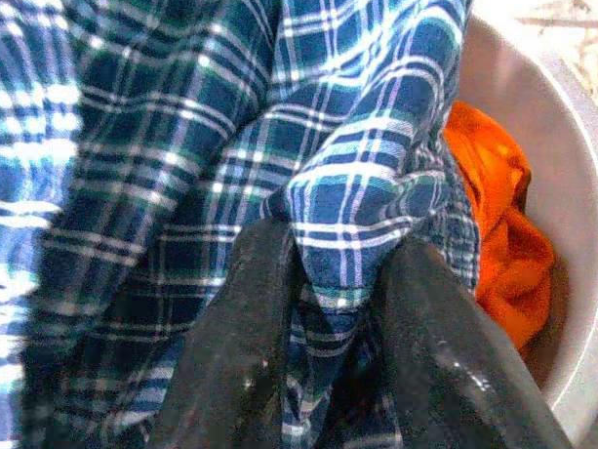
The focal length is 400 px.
Could you estimate how far pixel x=66, y=283 is from the camera in millimetres? A rough figure will do. Digits only.
85

Could you estimate how far pixel x=430, y=183 is from the camera in millimetres? A rough figure will do. Digits only.
93

Could you estimate how far pixel x=380, y=195 is from the camera in millimetres? A rough figure will do. Digits only.
78

